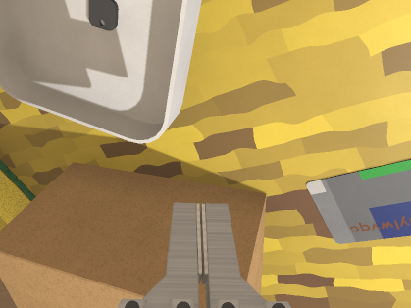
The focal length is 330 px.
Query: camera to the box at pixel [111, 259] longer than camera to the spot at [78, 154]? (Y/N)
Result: N
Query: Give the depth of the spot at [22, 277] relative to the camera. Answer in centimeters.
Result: 20.4 cm
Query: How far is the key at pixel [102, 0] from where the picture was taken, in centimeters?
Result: 18.1 cm
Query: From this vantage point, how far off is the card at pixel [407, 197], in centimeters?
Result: 20.3 cm
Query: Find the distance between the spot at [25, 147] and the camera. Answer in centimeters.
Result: 28.3 cm
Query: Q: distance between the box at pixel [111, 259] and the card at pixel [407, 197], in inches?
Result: 6.8 in
